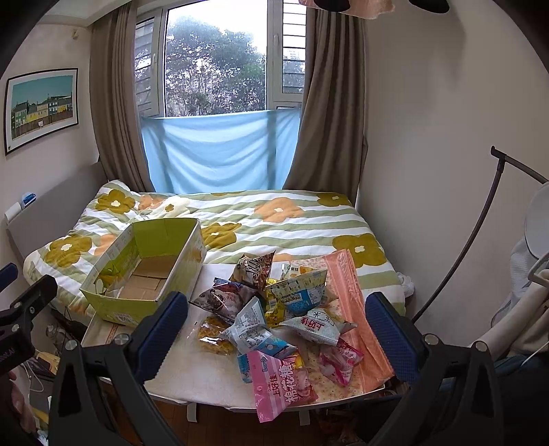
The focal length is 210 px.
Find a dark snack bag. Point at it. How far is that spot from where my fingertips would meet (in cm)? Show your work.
Where the fingertips would meet: pixel (276, 292), depth: about 12.9 cm
Dark snack bag: pixel (250, 271), depth: about 48.6 cm
Forward = object depth - fingertip depth = 48.6 - 12.9 = 35.7 cm
Right of the fingertips: about -5.7 cm
Down from the fingertips: about 5.1 cm
Distance = sqrt(forward^2 + right^2 + down^2) = sqrt(35.7^2 + (-5.7)^2 + 5.1^2) = 36.5 cm
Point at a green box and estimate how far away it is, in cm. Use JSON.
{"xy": [178, 237], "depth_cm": 59.0}
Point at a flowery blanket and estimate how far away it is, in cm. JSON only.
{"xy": [298, 225], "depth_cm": 112.0}
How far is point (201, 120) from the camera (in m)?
1.405
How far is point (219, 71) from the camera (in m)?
1.226
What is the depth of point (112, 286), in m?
0.439
